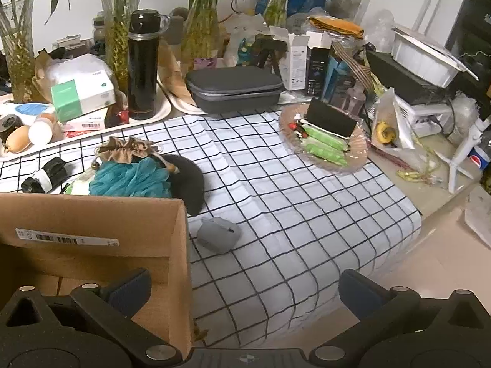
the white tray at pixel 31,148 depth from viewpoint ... 46 cm
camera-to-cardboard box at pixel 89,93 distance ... 49 cm
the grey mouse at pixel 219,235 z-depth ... 42 cm
